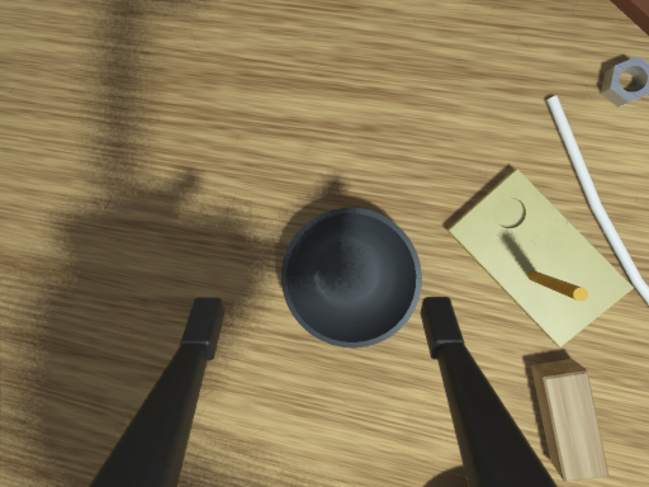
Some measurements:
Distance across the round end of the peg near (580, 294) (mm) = 6 millimeters
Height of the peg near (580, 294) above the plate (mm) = 56 millimeters
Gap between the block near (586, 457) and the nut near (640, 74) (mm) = 134 millimeters
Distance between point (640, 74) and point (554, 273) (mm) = 108 millimeters
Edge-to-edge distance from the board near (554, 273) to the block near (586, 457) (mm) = 10 millimeters
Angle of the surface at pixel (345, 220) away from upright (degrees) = 34 degrees
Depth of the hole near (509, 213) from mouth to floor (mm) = 3 millimeters
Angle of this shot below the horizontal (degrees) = 81 degrees
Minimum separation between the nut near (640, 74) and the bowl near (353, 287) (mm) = 123 millimeters
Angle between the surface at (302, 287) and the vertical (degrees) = 40 degrees
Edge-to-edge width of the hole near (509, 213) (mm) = 16 millimeters
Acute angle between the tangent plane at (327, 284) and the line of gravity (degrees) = 89 degrees
